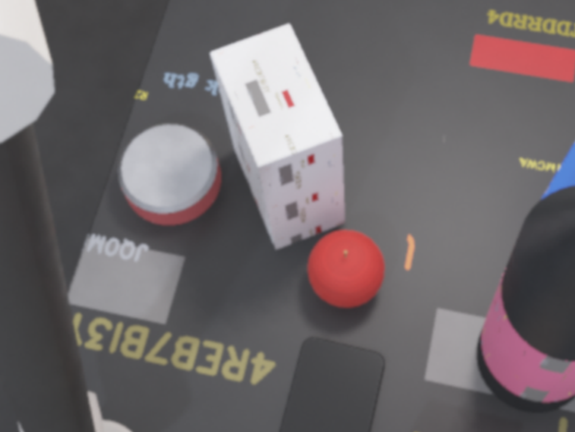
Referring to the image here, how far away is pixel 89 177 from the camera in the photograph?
1830 millimetres

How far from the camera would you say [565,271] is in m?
0.54

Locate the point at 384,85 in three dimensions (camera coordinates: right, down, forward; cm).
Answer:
(8.8, -11.8, 89.0)

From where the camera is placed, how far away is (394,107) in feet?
2.89

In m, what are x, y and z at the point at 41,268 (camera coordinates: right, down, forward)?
(-0.092, 0.020, 0.369)

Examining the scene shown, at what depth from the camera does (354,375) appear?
781 millimetres

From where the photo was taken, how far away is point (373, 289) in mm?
777

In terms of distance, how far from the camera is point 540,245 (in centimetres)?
55.7

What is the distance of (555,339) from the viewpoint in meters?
0.60

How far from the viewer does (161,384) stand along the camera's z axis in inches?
31.40

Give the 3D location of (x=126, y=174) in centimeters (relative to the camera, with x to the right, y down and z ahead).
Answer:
(-13.6, -3.5, 83.3)

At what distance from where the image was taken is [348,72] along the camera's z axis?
2.945 ft
